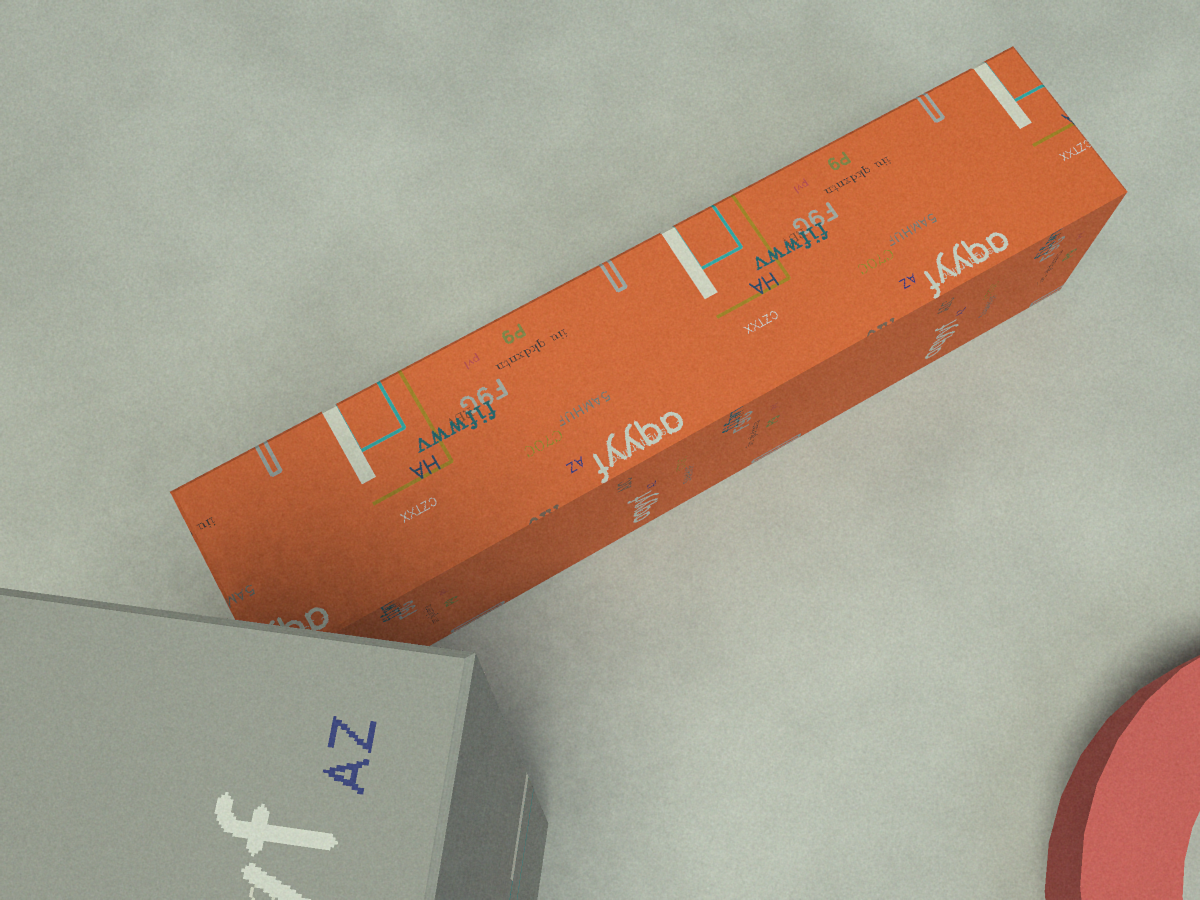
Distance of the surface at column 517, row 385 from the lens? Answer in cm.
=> The surface at column 517, row 385 appears at a camera distance of 29 cm.
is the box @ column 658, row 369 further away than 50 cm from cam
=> No
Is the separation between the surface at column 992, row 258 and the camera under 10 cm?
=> No
